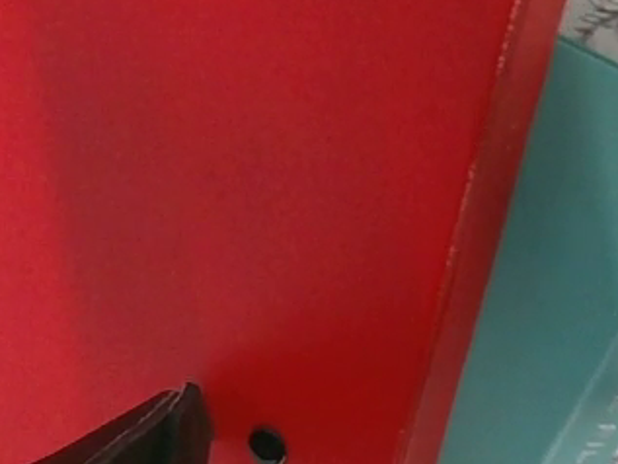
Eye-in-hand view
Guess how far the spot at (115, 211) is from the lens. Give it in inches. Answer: The camera is 5.8 in from the spot at (115, 211).
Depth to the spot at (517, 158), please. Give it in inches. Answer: 5.3 in.
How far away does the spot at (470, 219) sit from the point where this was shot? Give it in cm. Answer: 12.8 cm or so.
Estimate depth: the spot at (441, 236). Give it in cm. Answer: Estimated at 12.8 cm.
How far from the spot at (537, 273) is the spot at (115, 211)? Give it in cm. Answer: ~7.2 cm
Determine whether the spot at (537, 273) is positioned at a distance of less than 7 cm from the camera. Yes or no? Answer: no
